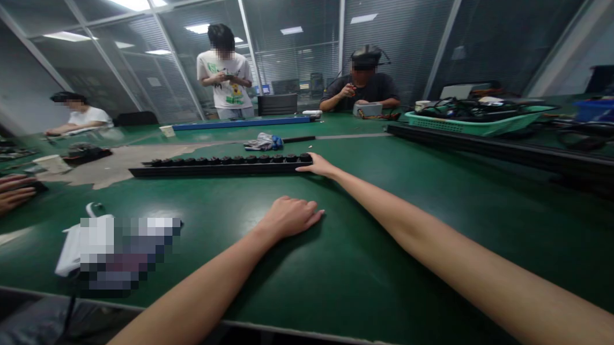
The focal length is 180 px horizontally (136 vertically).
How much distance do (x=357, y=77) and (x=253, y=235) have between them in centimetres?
168.5

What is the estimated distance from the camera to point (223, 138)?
98.4 centimetres

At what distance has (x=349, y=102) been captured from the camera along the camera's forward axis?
154.5cm

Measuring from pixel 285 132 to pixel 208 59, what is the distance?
137.2cm

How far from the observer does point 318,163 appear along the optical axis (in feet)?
1.57

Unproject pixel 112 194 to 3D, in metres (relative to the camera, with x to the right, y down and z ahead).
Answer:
(-0.576, 0.086, 0.476)

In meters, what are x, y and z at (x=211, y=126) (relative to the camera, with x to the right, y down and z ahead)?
(-0.659, -0.417, 1.169)

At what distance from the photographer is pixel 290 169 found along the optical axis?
540 mm

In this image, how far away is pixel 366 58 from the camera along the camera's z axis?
1239 mm

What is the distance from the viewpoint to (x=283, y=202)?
0.34 meters

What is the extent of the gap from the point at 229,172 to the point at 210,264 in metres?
0.38

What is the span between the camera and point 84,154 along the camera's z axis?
764 mm

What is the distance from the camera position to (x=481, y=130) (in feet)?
2.18

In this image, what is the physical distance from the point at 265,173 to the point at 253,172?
4.0 cm

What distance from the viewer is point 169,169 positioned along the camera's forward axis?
1.849ft

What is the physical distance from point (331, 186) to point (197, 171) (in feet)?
1.42

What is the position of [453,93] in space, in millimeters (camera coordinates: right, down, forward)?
(840, -605, 1125)
